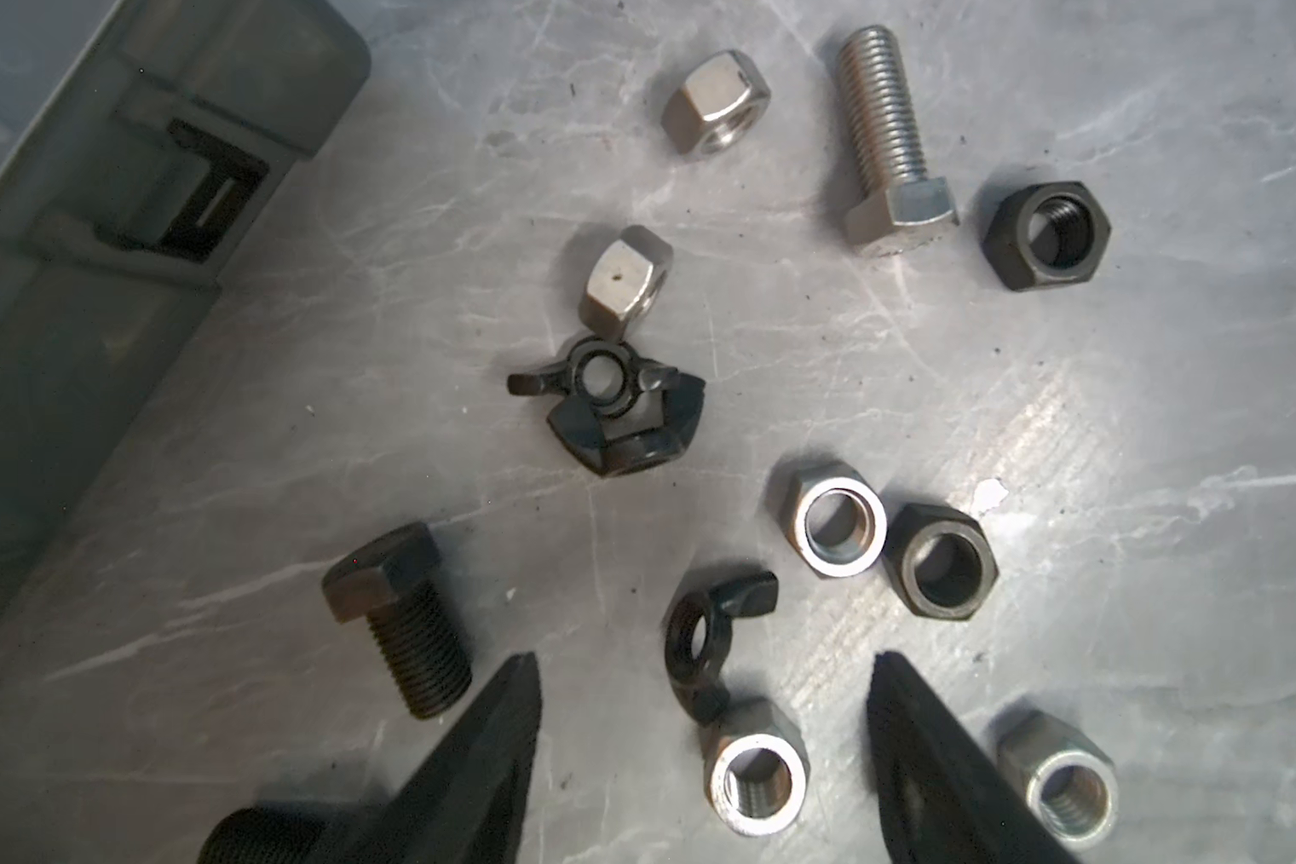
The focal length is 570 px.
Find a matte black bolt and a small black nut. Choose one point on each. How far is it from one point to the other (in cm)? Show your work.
Matte black bolt: pixel (383, 581), depth ≈ 12.8 cm
Small black nut: pixel (1059, 258), depth ≈ 14.6 cm
Offset in the image plane ≈ 17.7 cm
Depth offset = 14.6 - 12.8 = 1.8 cm
Distance = √(offset in the image plane² + depth offset²) = √(17.7² + 1.8²) = 17.8 cm
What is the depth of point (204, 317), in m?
0.149
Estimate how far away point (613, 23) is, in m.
0.153
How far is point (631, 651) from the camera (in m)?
0.152
